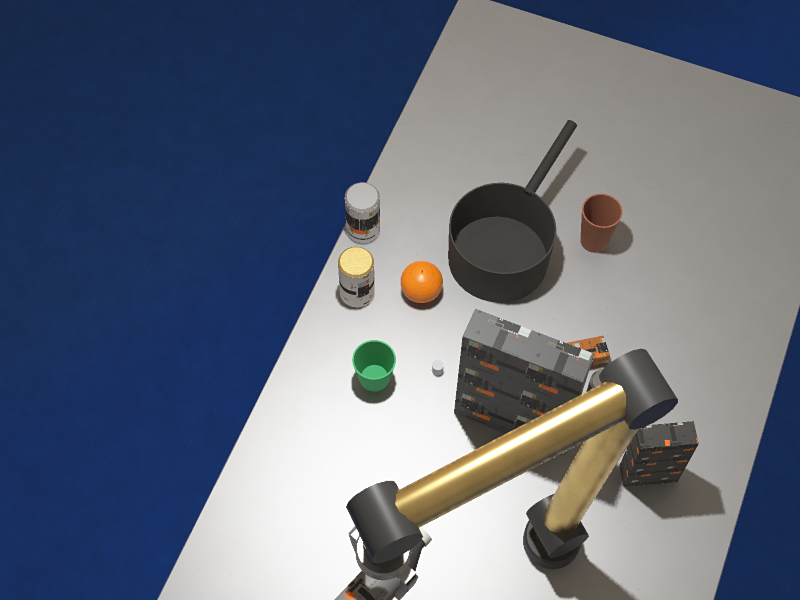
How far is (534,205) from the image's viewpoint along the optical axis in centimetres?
247.2

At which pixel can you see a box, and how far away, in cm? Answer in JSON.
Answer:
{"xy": [515, 373], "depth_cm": 211.6}

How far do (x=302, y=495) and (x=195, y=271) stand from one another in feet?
4.588

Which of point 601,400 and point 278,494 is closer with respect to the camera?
point 601,400

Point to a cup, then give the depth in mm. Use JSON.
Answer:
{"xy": [599, 221], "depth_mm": 2516}

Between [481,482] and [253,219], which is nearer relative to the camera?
[481,482]

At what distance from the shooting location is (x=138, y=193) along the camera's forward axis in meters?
3.670

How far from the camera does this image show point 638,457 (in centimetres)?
216.5

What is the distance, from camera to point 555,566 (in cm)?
219.7

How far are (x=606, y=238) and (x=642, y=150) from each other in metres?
0.272

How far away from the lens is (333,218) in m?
3.636

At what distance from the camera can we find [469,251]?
2512 mm

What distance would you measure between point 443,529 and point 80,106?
2104 millimetres

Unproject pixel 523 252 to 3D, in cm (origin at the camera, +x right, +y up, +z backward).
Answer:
(24.0, 9.2, -251.2)

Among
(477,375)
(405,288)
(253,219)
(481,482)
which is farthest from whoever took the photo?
(253,219)

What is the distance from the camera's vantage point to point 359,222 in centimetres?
245.2

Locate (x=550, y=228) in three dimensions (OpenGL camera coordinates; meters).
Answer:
(0.285, 0.135, -2.449)

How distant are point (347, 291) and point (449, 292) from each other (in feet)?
0.668

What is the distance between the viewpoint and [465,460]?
1.715 meters
